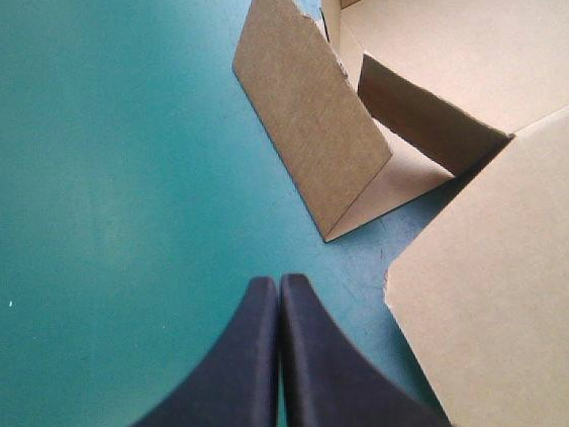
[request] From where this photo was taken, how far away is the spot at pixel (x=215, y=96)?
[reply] 41.6 centimeters
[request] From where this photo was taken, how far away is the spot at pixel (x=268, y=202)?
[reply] 37.4 centimeters
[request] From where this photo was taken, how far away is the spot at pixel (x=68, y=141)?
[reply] 42.9 centimeters
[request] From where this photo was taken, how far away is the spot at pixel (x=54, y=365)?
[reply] 36.3 centimeters
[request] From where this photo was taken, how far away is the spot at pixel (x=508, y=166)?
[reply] 25.2 centimeters
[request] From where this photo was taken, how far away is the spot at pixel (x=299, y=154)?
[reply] 35.9 centimeters
